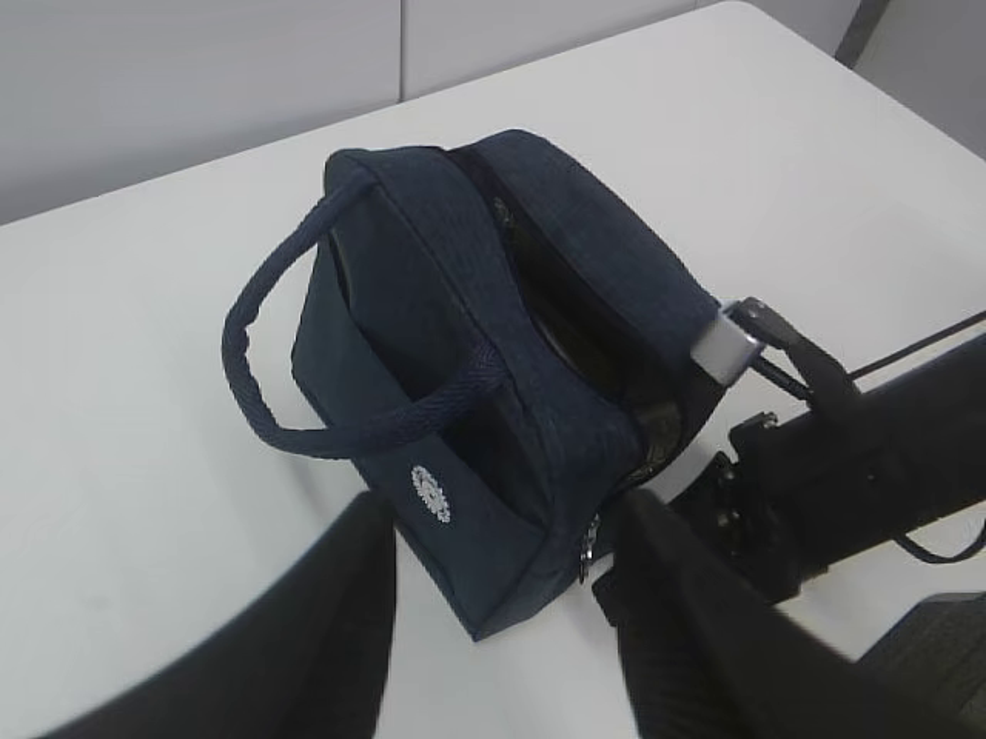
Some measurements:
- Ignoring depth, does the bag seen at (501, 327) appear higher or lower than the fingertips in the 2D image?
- higher
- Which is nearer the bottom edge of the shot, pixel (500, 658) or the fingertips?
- pixel (500, 658)
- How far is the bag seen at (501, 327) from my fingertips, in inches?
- about 7.1in
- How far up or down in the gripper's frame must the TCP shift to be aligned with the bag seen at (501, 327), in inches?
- 0.9in down
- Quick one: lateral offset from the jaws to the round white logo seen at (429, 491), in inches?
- 1.4in left
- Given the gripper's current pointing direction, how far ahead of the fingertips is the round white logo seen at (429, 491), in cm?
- about 21.1cm
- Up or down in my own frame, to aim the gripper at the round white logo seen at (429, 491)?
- down
